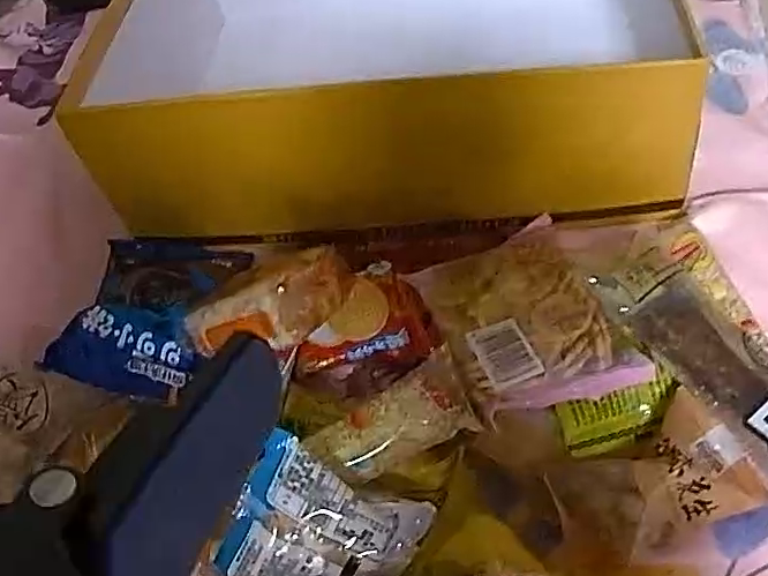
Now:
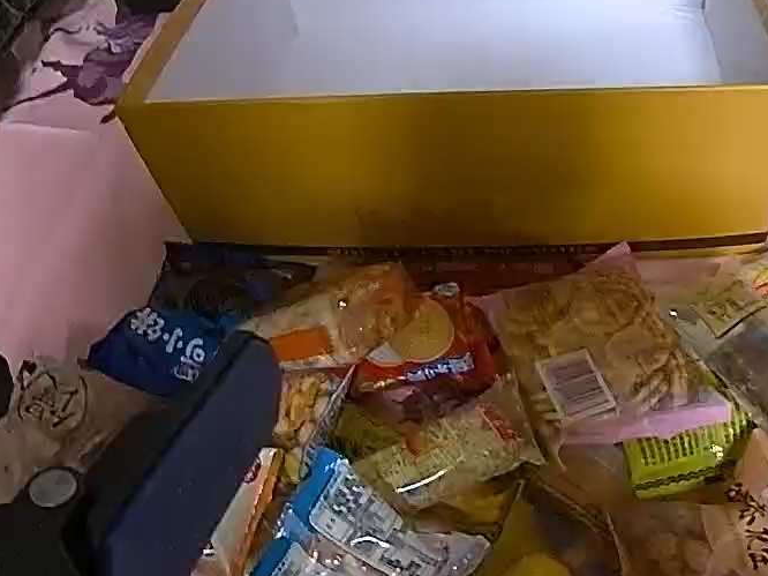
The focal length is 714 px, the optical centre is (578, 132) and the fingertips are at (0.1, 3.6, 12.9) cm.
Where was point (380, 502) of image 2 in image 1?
[331, 475]
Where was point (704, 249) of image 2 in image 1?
[621, 218]
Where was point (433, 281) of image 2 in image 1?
[365, 260]
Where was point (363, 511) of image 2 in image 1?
[316, 486]
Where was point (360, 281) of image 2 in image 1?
[296, 265]
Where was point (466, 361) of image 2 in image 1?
[401, 337]
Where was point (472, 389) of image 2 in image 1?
[408, 363]
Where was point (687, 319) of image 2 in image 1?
[607, 285]
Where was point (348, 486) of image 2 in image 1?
[300, 463]
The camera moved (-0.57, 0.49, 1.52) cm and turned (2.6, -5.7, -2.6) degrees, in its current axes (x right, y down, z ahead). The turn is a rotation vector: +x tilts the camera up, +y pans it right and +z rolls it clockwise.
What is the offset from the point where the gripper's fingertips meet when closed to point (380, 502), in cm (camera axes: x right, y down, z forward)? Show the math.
Same point in image 1: (331, 475)
Lens distortion: too large to triangulate
Depth ≈ 22.5 cm
Right of the camera ≈ -7.1 cm
Down from the camera ≈ 13.3 cm
Offset = (right, down, depth) − fingertips = (-7.1, 13.3, 22.5) − (0.1, 3.6, 12.9) = (-7.2, 9.7, 9.6) cm
Between the fingers? no
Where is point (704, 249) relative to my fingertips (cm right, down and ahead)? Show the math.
Same point in image 1: (621, 218)
Lens distortion: too large to triangulate
Depth ≈ 36.8 cm
Right of the camera ≈ 6.6 cm
Down from the camera ≈ 6.2 cm
Offset = (right, down, depth) − fingertips = (6.6, 6.2, 36.8) − (0.1, 3.6, 12.9) = (6.5, 2.6, 23.9) cm
Between the fingers? no
